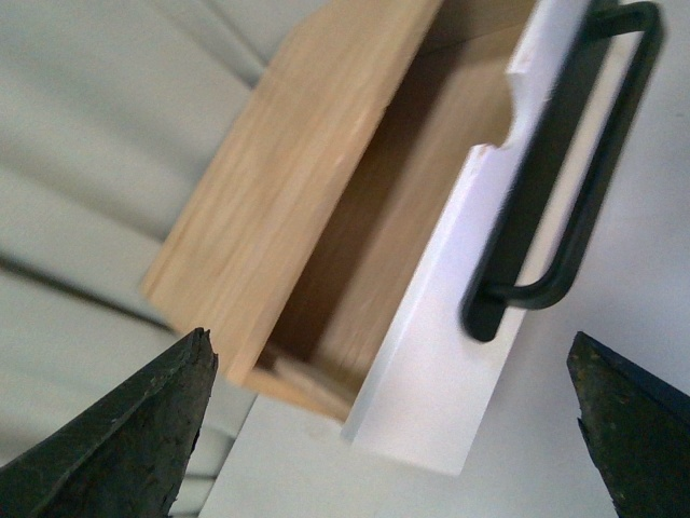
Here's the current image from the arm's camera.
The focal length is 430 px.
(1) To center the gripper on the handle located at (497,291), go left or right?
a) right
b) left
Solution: a)
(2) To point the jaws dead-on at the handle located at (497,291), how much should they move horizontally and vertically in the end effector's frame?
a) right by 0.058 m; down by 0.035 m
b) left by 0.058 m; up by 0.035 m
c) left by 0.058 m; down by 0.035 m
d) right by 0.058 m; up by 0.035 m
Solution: a)
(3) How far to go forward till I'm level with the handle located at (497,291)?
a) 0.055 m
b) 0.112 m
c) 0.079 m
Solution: c)
